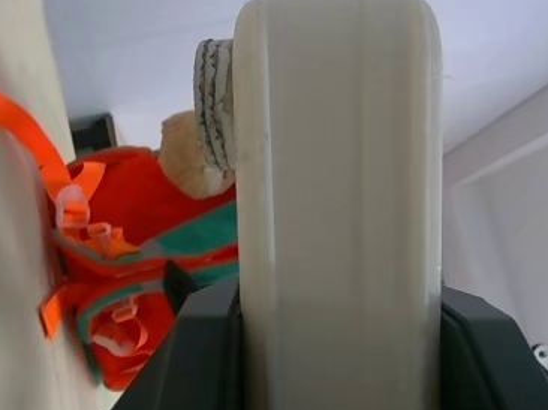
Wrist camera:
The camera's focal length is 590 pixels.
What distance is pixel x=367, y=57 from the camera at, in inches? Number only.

3.2

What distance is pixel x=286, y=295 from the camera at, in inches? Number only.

3.0

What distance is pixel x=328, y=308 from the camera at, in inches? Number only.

3.0

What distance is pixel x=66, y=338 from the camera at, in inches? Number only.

18.4

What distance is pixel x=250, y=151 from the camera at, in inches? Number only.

3.1

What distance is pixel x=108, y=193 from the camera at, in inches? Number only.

20.2

